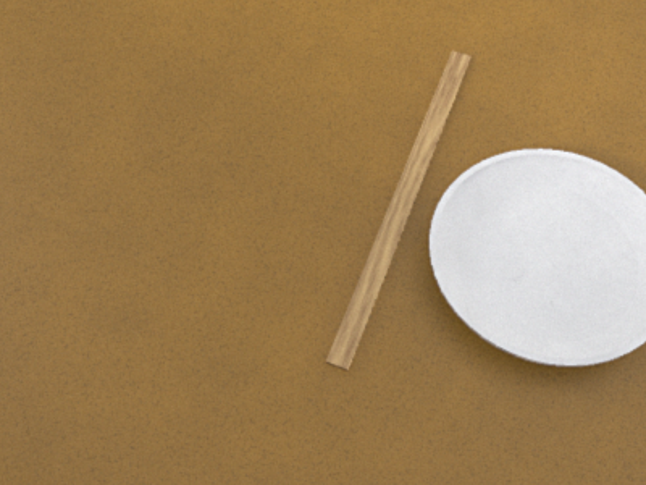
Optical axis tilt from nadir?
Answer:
30 deg.
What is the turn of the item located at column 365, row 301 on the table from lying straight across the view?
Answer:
69 deg.
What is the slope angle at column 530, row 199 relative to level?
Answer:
0 deg.
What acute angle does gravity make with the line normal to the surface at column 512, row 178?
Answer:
24 deg.
